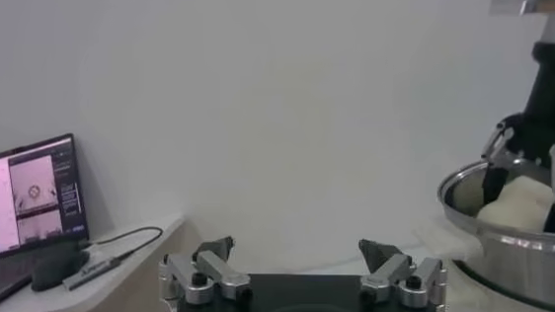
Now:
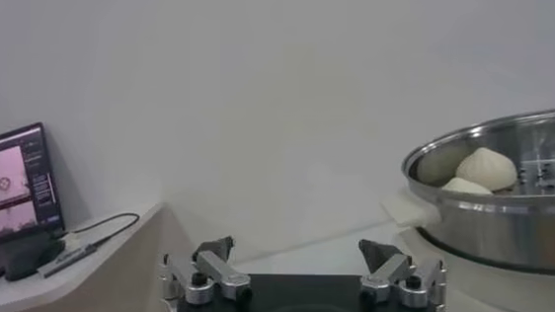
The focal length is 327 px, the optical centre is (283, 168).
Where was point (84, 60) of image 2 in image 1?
[116, 74]
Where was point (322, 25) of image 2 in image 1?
[352, 44]
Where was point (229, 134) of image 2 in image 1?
[254, 151]
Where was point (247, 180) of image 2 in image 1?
[270, 197]
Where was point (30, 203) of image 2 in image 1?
[57, 212]
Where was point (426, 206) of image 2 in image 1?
[466, 238]
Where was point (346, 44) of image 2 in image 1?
[375, 64]
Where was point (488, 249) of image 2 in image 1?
[539, 290]
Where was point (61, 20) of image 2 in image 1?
[97, 35]
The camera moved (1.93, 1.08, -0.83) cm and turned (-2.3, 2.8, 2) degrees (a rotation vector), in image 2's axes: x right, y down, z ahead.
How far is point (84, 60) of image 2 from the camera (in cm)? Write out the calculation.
Same point in image 1: (116, 74)
Lens distortion: small
With the camera's turn undone = (116, 74) rotated by (2.3, -2.8, -2) degrees = (89, 63)
Shift in x = 89 - 84 = 5 px, too small to triangulate
Depth by eye: about 72.5 cm
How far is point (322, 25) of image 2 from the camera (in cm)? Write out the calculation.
Same point in image 1: (352, 44)
Lens distortion: small
With the camera's turn undone = (352, 44) rotated by (2.3, -2.8, -2) degrees = (332, 28)
Shift in x = 332 - 322 = 10 px
Pixels from centre = 332 - 283 = 49 px
Depth = (focal length * move right - pixels from centre * move ahead) / shift = (327 * 1.93 - 49 * (-0.83)) / 10 = (631.11 - (-40.67)) / 10 = 671.78 / 10 = 67.2 cm
